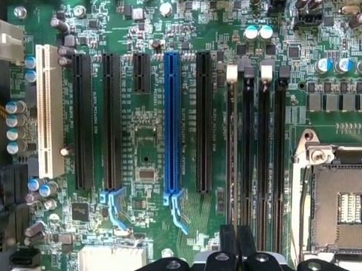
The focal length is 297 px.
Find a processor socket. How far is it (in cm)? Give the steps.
Position in the image: (348, 202)
Edges: (351, 252), (353, 165)
Size in the image = sqrt((353 - 351)**2 + (252 - 165)**2) = 87 px
Physical size ~ 5.7 cm
Distance from the camera = focal length * physical size / size in the image = 297 * 5.7 / 87 = 19.5 cm
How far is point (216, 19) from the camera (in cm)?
19.3
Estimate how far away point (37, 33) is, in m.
0.200
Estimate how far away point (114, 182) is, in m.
0.194
